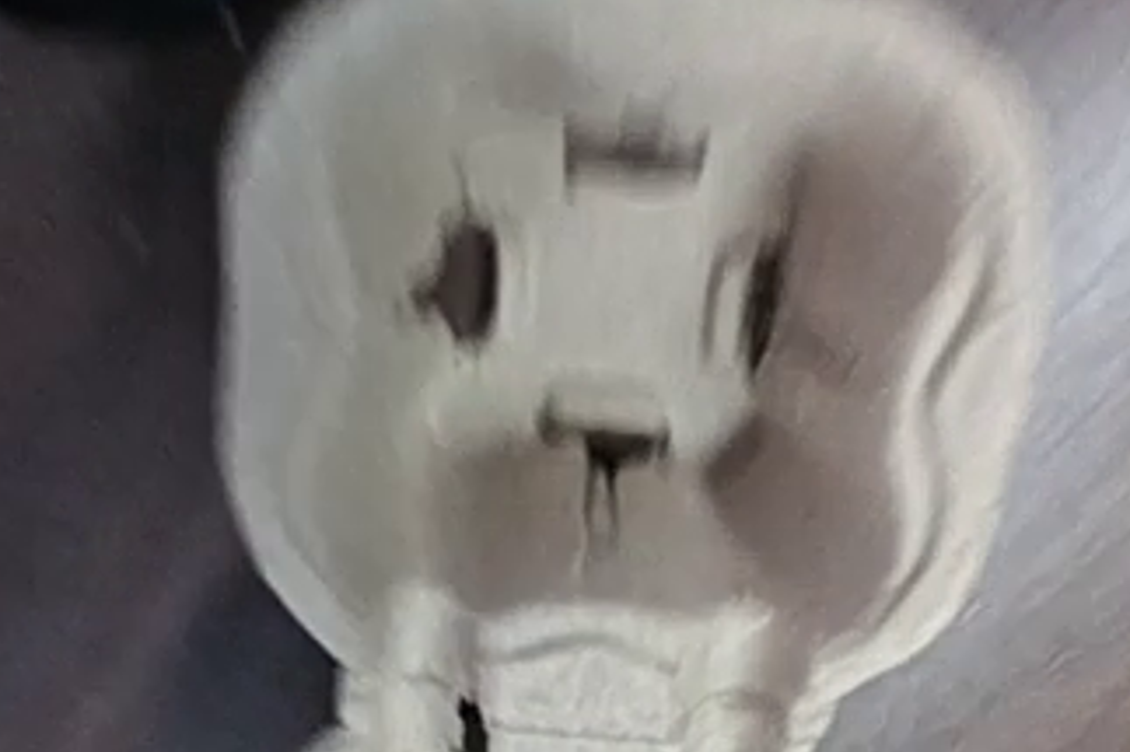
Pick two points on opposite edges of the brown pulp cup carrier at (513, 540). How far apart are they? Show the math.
Actual size ≈ 10.3 cm
Edges: (250, 540), (988, 540)
Size in the image = 988 - 250 = 738 px
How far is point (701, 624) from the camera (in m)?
0.17
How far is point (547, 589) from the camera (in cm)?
16.9
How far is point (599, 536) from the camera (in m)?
0.18
